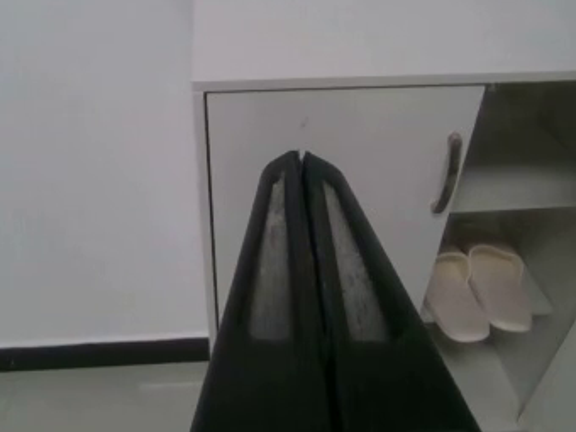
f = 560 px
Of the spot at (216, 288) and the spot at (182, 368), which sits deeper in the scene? spot at (182, 368)
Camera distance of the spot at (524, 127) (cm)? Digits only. 79.3
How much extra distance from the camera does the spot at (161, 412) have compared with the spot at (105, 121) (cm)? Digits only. 27.3
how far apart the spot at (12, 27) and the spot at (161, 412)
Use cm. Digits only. 69.7
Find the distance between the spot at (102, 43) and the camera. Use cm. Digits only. 67.0
